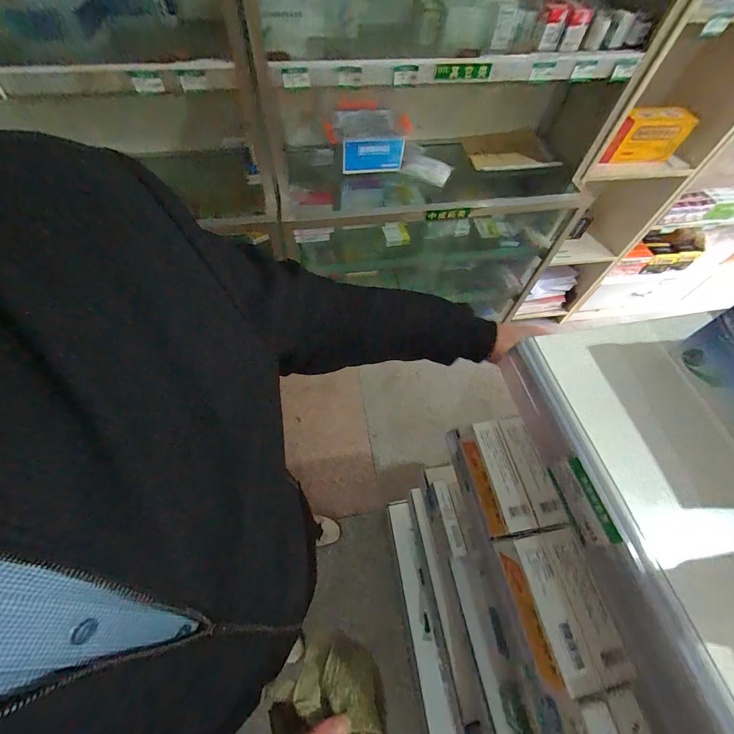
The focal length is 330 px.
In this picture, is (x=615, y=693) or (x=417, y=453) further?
(x=417, y=453)

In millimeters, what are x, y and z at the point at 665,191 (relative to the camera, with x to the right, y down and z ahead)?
(1099, -646, 1212)

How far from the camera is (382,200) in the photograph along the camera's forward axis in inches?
45.81

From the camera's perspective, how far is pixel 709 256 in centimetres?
164.9

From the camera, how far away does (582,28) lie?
0.809 metres

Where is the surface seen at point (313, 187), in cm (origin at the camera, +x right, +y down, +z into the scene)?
(-18.0, -60.9, 111.5)

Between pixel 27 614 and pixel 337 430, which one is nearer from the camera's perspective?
pixel 27 614

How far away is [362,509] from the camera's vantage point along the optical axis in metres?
1.302

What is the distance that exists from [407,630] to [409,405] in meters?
0.828

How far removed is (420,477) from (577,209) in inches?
43.85

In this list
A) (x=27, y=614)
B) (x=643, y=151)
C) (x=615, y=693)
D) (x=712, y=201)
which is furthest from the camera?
(x=712, y=201)

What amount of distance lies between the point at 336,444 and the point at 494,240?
1047 mm

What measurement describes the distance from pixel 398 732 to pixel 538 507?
1.134m

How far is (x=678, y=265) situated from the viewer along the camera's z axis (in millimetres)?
1628

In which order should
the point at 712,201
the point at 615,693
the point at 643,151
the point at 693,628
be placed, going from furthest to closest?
the point at 712,201
the point at 643,151
the point at 615,693
the point at 693,628

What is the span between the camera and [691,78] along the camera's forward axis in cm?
100.8

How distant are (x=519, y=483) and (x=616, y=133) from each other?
1.229 meters

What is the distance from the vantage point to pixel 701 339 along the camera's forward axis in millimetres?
276

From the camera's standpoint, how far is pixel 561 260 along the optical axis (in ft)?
4.694

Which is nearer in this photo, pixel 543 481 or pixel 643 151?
pixel 543 481

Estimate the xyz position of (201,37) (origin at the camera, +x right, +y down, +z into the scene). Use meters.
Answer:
(-0.395, -0.786, 0.784)

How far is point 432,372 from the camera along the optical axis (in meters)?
1.563

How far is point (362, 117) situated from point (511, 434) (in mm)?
1059
